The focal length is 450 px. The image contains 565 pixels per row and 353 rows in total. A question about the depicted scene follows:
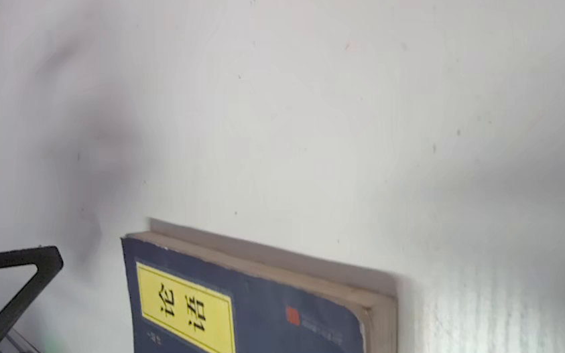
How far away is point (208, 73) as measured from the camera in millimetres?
233

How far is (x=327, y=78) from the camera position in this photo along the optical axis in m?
0.17

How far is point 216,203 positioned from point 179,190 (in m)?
0.04

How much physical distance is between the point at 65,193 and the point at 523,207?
1.255 feet

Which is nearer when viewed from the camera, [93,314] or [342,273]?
[342,273]

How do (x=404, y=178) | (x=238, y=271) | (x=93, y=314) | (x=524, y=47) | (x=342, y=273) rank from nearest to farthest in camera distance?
1. (x=524, y=47)
2. (x=404, y=178)
3. (x=342, y=273)
4. (x=238, y=271)
5. (x=93, y=314)

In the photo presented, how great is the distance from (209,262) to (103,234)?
0.17 m

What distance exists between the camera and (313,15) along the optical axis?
0.17 meters

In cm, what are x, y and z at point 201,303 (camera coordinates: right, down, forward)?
(-3.7, 5.6, 22.5)

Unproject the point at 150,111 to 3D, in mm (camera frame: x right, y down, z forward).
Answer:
(-77, -37, 285)

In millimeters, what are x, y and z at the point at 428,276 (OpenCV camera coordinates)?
(47, 30, 140)

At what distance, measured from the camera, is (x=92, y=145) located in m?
0.36

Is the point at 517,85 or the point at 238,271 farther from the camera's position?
the point at 238,271

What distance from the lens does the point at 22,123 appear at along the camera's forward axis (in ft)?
1.67

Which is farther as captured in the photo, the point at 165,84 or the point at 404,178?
the point at 165,84

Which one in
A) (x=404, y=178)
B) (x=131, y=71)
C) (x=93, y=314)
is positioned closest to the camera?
(x=404, y=178)

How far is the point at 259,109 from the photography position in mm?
202

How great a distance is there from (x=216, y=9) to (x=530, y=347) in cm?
19.0

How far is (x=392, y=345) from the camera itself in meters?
0.15

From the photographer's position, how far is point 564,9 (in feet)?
0.34

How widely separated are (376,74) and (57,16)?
35.4cm

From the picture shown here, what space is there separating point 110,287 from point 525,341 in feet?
0.97

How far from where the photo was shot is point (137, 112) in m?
0.30
